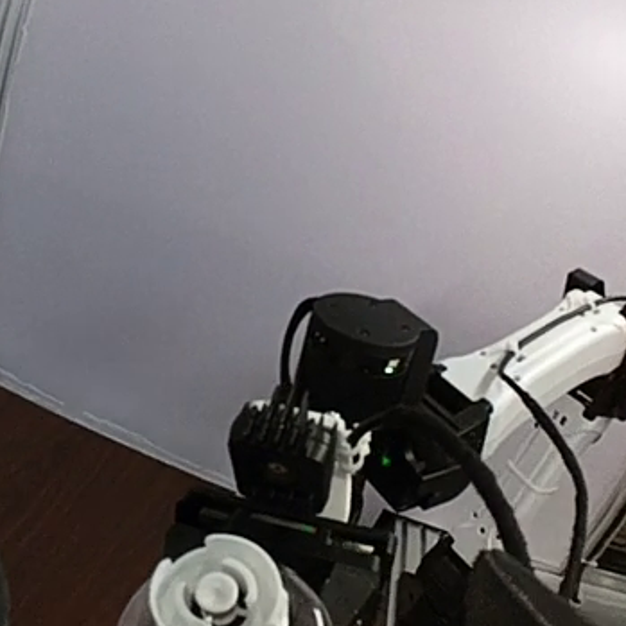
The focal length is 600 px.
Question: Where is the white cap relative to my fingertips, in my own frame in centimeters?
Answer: Left: 0.4 cm, down: 3.5 cm, forward: 2.2 cm.

